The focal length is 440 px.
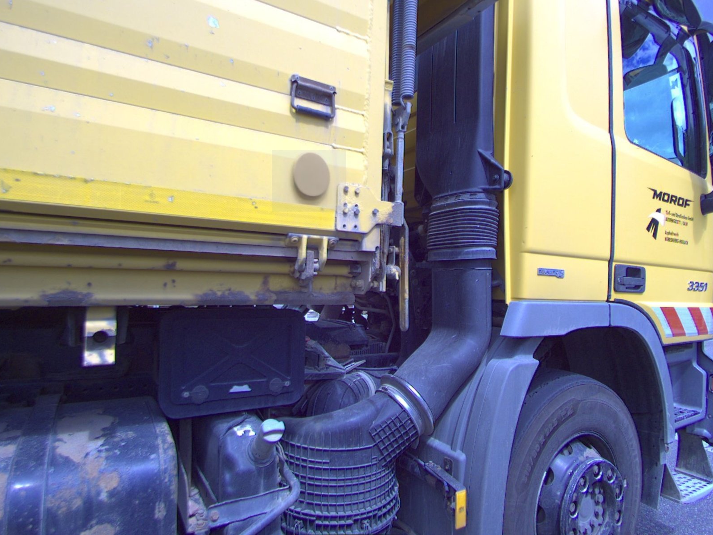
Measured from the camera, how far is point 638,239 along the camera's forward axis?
2.05 metres

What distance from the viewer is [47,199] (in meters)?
1.11

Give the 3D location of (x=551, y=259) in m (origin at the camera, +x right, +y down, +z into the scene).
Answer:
(0.72, -0.03, 1.63)

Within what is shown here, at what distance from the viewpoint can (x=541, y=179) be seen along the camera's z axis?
160 cm

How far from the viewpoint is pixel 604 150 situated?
1.78 m

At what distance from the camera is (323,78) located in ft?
3.40

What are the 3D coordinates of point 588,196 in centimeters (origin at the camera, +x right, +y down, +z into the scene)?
(87, -25, 166)

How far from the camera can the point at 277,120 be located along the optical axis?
1.18 m

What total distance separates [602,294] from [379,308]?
121 cm

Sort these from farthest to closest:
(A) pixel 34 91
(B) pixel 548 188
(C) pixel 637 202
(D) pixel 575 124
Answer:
(C) pixel 637 202 → (D) pixel 575 124 → (B) pixel 548 188 → (A) pixel 34 91

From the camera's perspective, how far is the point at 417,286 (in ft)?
6.36

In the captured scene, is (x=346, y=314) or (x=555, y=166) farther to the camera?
(x=346, y=314)

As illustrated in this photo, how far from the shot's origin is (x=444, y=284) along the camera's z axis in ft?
5.50

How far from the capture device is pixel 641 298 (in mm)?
2070

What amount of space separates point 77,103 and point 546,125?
149cm

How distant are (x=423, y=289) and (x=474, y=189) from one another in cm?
50

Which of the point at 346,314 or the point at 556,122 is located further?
the point at 346,314

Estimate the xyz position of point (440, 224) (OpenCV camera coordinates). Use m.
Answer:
(0.32, -0.15, 1.65)

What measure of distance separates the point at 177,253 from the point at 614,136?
5.97 feet

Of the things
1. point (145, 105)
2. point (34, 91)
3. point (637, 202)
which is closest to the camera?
point (34, 91)

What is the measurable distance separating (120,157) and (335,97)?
627 mm

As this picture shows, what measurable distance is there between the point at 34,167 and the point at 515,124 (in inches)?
58.9

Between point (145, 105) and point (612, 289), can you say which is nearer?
point (145, 105)
